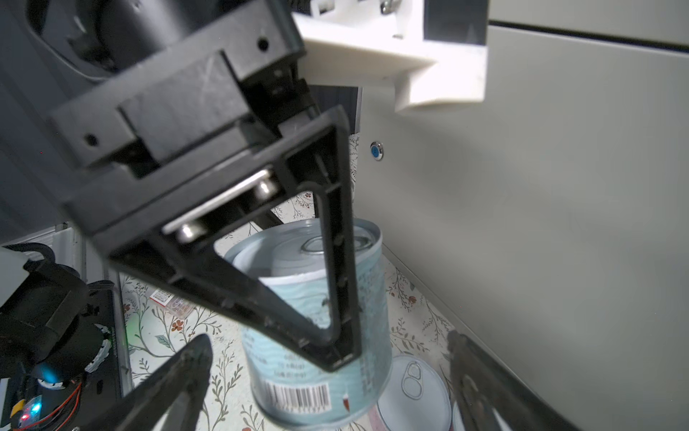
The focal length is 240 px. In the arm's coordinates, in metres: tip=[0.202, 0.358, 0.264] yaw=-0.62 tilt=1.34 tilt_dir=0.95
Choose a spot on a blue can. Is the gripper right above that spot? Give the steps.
Blue can: pixel (305, 398)
Going straight down, the gripper lands at: (329, 347)
Offset right in the picture ≈ -0.008 m
Offset up in the picture ≈ -0.012 m
Picture right, in the arm's axes = (cos(yaw), sin(yaw)) = (cos(-0.62), sin(-0.62)) = (0.814, -0.581)
Picture up, in the arm's axes = (-sin(yaw), cos(yaw)) = (0.581, 0.814)
Move = offset right × picture right + offset up × picture up = -0.008 × (0.814, -0.581) + (-0.012) × (0.581, 0.814) = (-0.013, -0.005) m
New position = tip + move = (0.202, 0.358) + (-0.013, -0.005) = (0.189, 0.353) m
Distance to move = √((-0.013)² + (-0.005)²) = 0.014 m
Lined up (within 0.02 m)? 0.014 < 0.02, so yes
